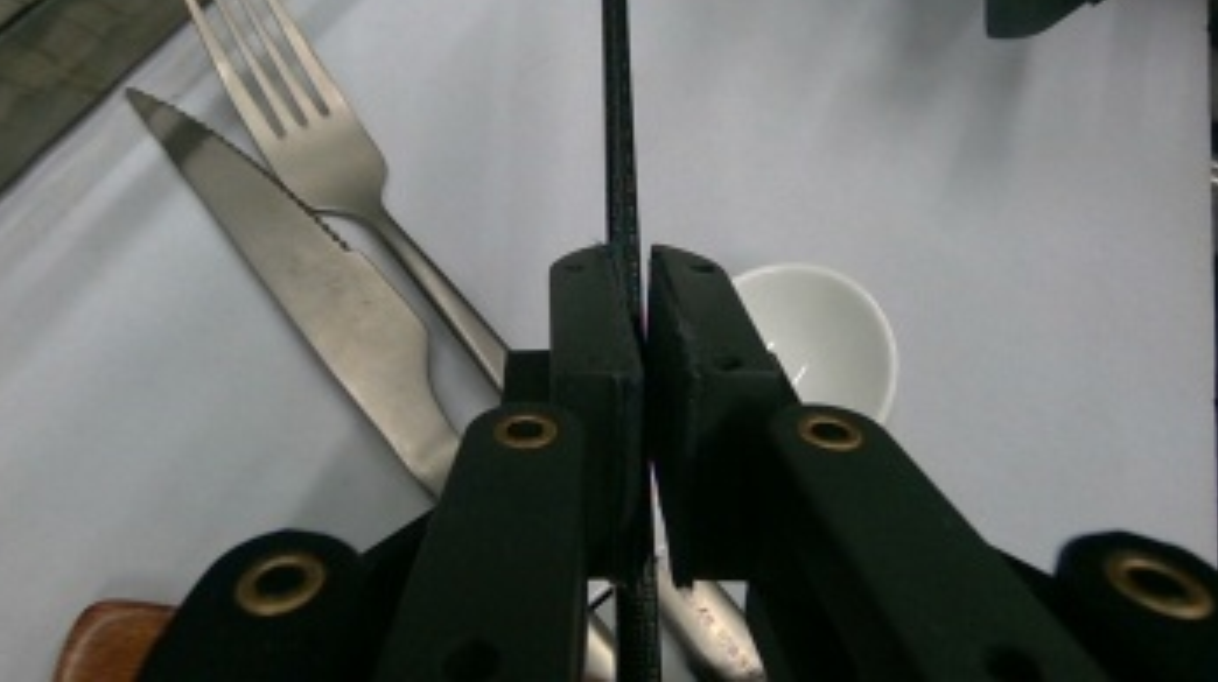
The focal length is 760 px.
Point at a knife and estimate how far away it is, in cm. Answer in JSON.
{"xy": [348, 313], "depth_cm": 15.8}
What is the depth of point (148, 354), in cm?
15.2
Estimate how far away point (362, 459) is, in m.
0.148
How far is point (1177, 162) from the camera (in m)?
0.220
